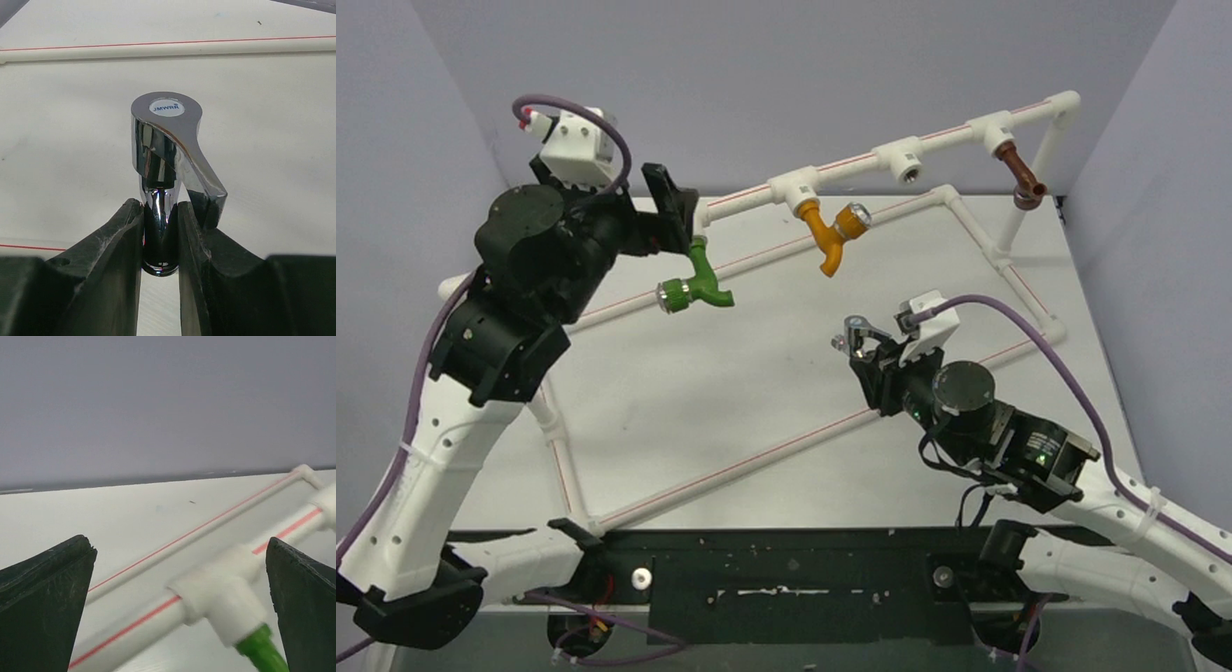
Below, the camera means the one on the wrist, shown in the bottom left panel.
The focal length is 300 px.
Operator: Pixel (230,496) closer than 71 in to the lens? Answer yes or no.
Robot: yes
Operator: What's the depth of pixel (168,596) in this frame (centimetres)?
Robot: roughly 20.8 cm
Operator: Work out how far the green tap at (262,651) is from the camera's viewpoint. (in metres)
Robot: roughly 0.194 m
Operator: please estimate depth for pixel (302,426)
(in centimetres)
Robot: roughly 71.4 cm
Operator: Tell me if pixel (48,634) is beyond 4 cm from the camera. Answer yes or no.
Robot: yes
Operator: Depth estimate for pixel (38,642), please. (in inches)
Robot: roughly 3.9 in
